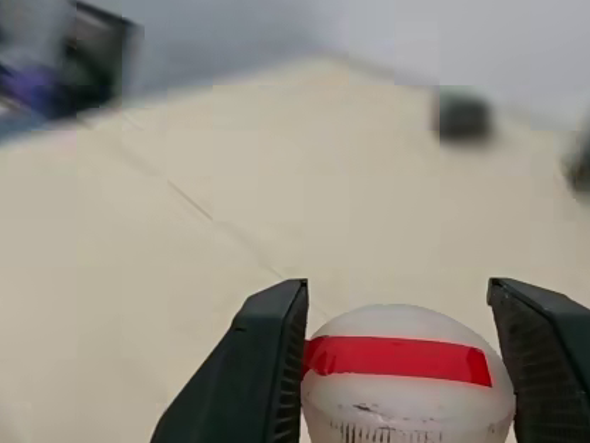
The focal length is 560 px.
Could you check if the surface at column 258, row 334 is closer to the camera than 18 cm? Yes
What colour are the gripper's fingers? The gripper's fingers are black or very dark grey.
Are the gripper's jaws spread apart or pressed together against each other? The jaws are spread apart, with a rounded object between them.
Camera distance of the red strip seen at column 406, row 358, in cm? 7.8 cm from the camera.
What's the distance between the red strip seen at column 406, row 358 and the surface at column 440, row 324, in cm? Roughly 1.0 cm in a straight line.
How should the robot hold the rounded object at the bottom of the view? It should grip it evenly from both sides with gentle, steady pressure, because its curved surface could slip.
From this vantage point, how far off is the surface at column 463, row 101, in cm? 62.8 cm or so.
